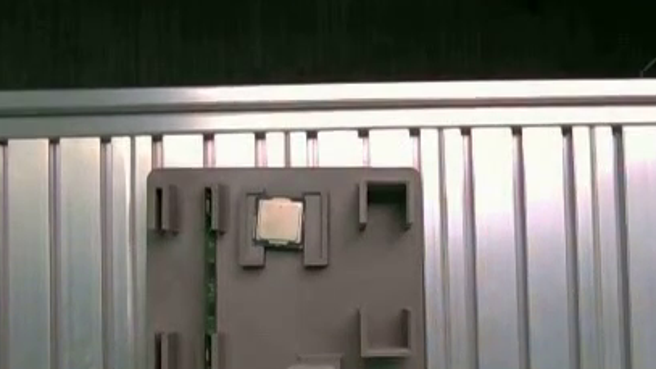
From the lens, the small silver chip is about 18 in away.
